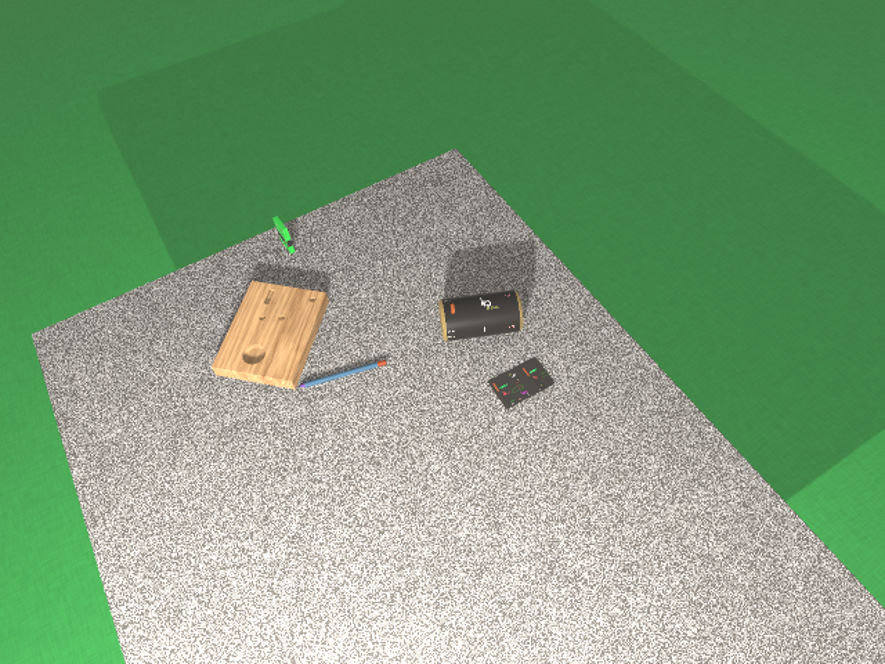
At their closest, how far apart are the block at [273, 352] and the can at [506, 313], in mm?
184 mm
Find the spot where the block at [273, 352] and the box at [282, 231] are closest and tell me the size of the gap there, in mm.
84 mm
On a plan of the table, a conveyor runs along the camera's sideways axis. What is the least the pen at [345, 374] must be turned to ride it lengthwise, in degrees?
18 degrees
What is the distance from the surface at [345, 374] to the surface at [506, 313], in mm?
260 mm
